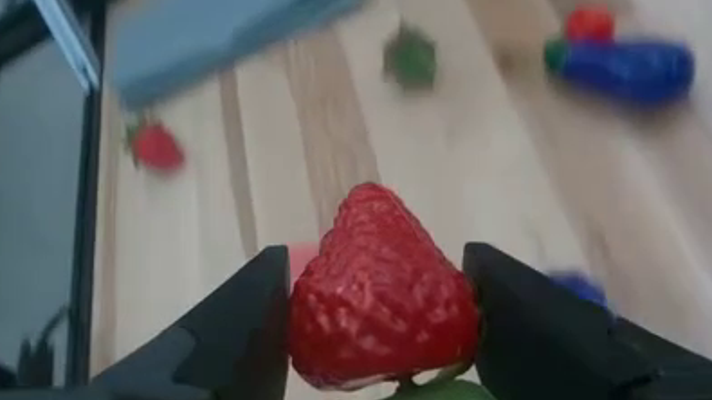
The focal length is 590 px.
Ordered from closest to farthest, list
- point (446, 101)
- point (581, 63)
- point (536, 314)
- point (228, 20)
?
point (536, 314) < point (581, 63) < point (446, 101) < point (228, 20)

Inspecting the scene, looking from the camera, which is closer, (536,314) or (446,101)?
(536,314)

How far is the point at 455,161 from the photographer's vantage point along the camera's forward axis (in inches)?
13.56

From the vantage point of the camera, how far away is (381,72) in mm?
393

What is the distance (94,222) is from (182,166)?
88mm

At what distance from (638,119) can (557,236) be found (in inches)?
2.97

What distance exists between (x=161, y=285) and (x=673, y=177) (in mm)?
314

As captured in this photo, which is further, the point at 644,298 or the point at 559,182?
the point at 559,182

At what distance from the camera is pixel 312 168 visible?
0.384 m

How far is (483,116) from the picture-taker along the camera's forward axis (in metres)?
0.348

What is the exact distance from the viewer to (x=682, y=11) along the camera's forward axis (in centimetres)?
32.3

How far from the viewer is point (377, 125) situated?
377 mm

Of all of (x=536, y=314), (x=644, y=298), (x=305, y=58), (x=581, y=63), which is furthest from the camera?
(x=305, y=58)

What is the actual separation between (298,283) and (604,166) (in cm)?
25.1

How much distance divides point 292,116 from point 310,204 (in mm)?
73

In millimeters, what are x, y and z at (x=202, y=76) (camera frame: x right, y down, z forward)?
(-126, -101, 469)

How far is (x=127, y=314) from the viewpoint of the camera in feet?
1.309

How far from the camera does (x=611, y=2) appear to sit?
34.2 centimetres

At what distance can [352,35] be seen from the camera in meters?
0.419

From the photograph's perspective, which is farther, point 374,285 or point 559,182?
point 559,182

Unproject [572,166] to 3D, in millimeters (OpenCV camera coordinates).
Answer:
(113, -18, 315)

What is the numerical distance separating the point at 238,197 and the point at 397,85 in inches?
5.18

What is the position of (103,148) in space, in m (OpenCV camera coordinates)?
(-0.215, -0.044, 0.484)
